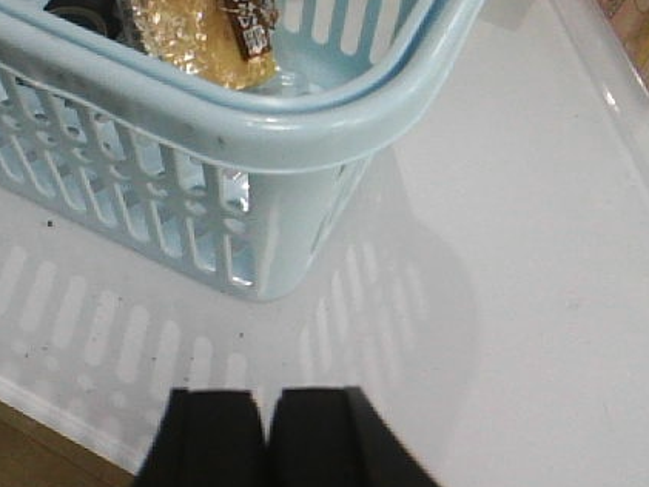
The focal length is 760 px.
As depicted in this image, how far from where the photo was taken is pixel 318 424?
10.4 cm

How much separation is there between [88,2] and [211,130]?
28.1 cm

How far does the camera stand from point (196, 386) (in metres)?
0.375

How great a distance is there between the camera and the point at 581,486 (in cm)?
37.0

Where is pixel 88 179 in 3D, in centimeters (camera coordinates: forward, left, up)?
(35.4, 11.3, 3.1)

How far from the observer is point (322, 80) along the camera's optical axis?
0.475 m

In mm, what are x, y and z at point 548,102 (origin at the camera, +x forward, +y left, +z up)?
(496, -140, 89)

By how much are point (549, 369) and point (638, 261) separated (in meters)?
0.089

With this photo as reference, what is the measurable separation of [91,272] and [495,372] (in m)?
0.217

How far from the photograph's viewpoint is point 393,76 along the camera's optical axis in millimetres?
241

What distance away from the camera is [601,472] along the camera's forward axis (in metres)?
0.374

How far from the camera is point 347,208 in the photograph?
1.439ft

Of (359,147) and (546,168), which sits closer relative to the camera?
(359,147)

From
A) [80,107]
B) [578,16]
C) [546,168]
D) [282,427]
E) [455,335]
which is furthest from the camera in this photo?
[578,16]

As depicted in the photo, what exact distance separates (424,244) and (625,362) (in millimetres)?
116

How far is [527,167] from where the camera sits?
467mm

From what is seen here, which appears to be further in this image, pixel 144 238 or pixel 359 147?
pixel 144 238

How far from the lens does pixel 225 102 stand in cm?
22.6

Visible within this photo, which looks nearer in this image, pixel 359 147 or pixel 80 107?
pixel 359 147

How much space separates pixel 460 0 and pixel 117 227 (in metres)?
0.209

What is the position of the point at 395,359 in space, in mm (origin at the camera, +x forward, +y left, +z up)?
(393, -36, -59)

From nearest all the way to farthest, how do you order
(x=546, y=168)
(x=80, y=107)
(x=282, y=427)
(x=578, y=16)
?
1. (x=282, y=427)
2. (x=80, y=107)
3. (x=546, y=168)
4. (x=578, y=16)

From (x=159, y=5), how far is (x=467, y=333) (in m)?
0.238
